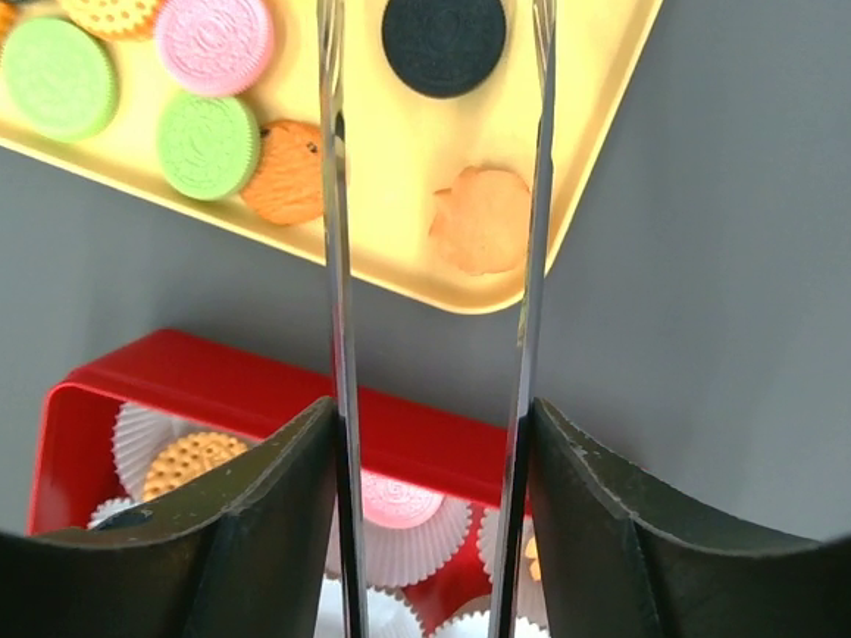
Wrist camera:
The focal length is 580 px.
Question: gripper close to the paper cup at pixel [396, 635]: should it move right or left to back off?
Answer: right

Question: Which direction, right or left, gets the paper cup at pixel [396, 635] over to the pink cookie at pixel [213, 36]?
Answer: left

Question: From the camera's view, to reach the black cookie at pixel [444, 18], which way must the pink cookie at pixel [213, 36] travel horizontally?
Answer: right

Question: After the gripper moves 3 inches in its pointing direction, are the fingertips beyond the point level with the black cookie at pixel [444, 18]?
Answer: Nope.

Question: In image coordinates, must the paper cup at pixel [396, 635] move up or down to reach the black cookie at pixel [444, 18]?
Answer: up

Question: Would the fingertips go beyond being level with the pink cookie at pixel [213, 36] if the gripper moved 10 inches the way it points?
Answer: Yep.

